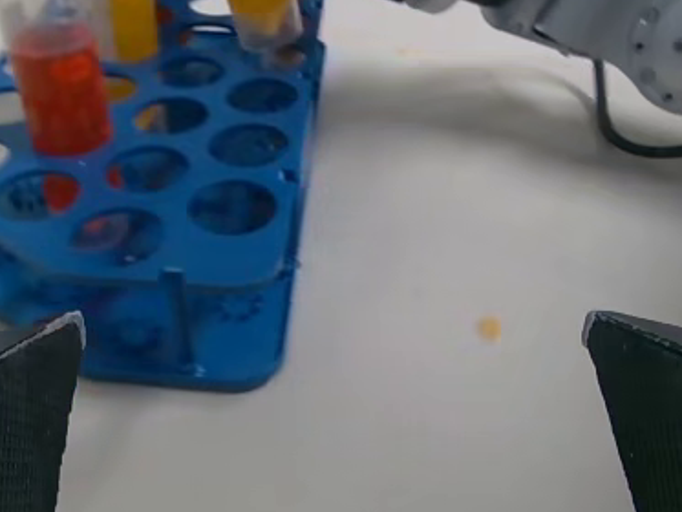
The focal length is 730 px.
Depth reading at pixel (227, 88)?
27.1 centimeters
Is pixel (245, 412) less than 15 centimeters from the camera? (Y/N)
N
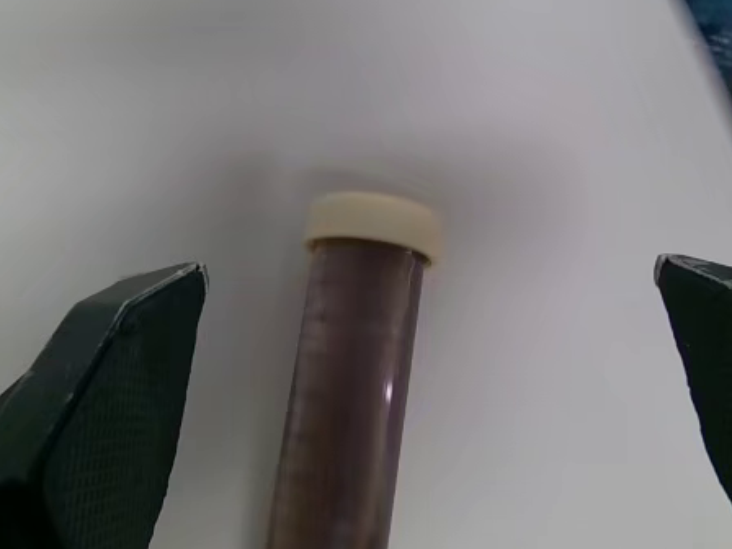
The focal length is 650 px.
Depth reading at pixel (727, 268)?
9.0 centimeters
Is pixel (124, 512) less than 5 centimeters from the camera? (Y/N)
N
